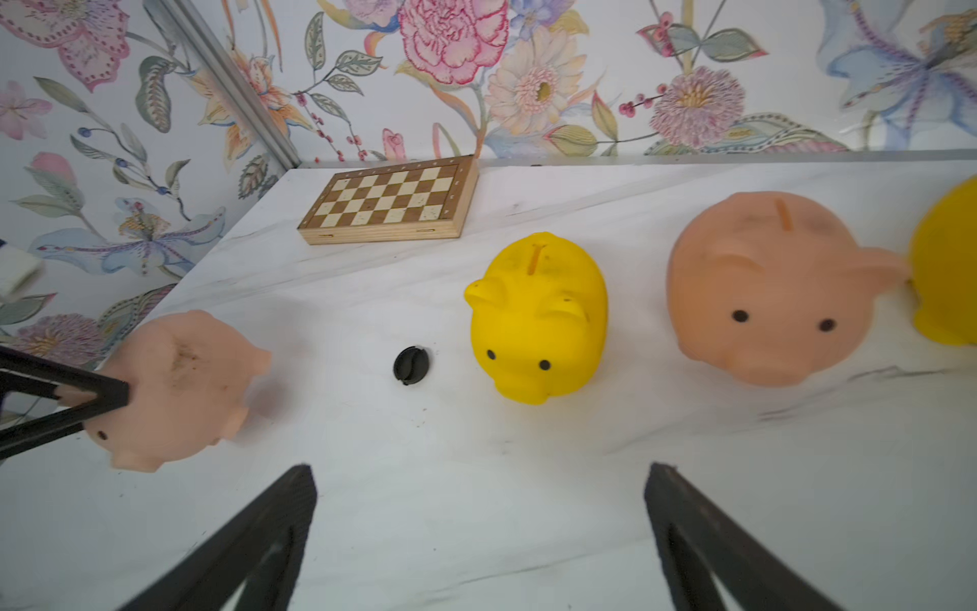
grip width for the bright yellow plastic piggy bank at (539,317):
4 inches
the bright yellow plastic piggy bank at (539,317) distance from the brown-and-cream checkered wooden chessboard at (391,203):
12 inches
the small black round plug at (410,365) → the white marble-patterned tabletop at (476,539) length:
6 inches
